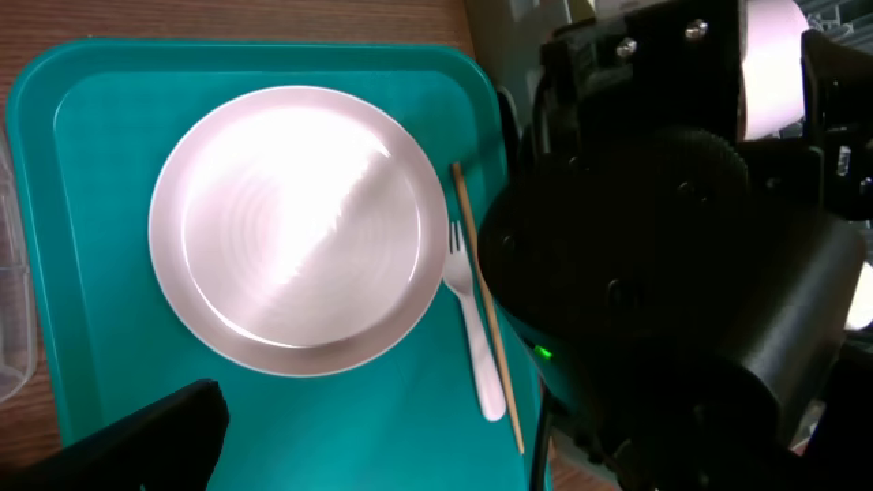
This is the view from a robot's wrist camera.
> Which side of the photo, top or bottom, should a crop start from so that the white fork at pixel (456, 272) disappears before the wooden stick at pixel (456, 165)?
bottom
> Suppose the white plate at pixel (298, 218) and a cup placed at the exact middle of the image trade positions. Which way does the white plate at pixel (298, 218) travel, left or right?
right
